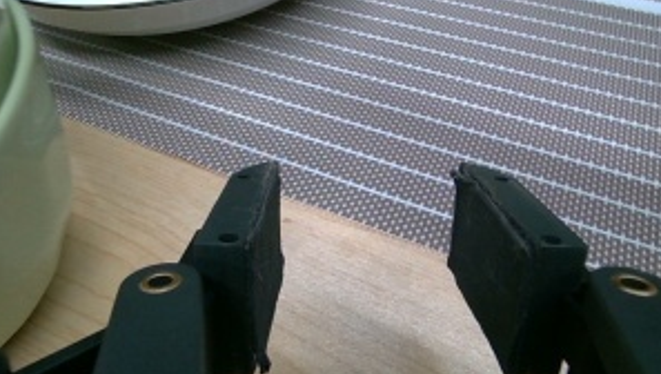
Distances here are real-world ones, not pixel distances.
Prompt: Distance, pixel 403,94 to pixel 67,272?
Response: 0.126 m

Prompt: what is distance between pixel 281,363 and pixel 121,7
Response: 0.128 m

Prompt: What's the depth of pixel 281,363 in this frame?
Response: 0.121 m

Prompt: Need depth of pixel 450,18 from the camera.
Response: 0.210 m

